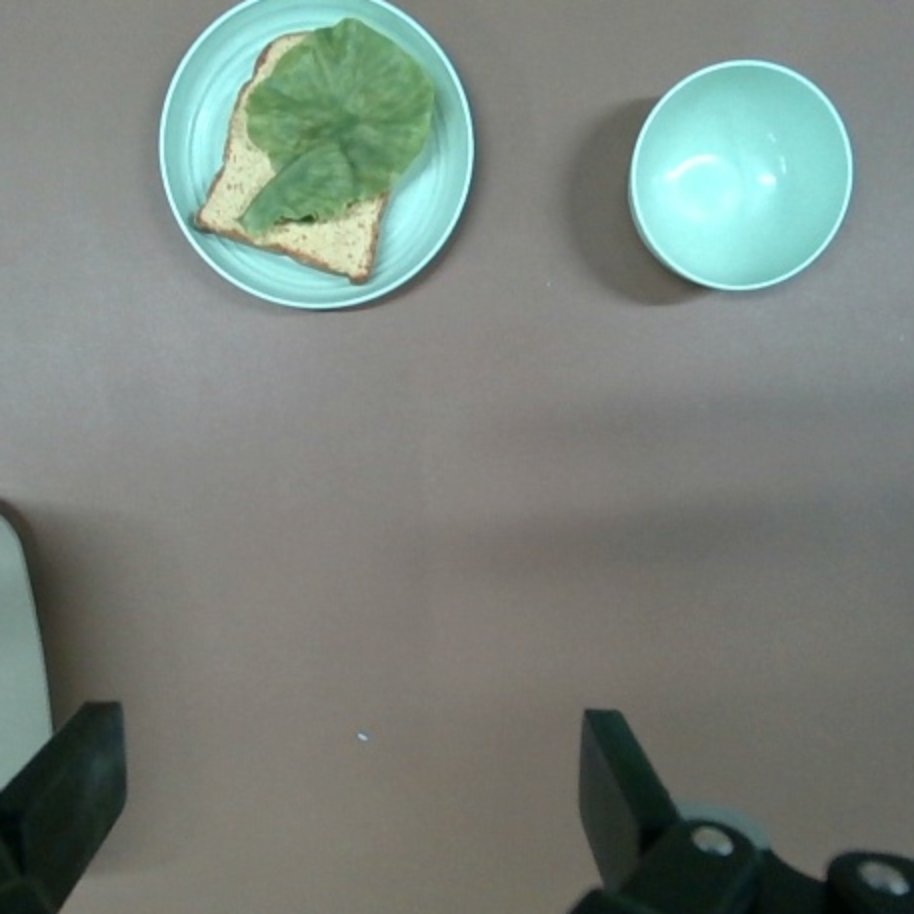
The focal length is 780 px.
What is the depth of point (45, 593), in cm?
54.4
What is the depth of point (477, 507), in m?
0.540
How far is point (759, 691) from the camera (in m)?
0.560
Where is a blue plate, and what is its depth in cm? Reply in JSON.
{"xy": [429, 199], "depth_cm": 50.7}
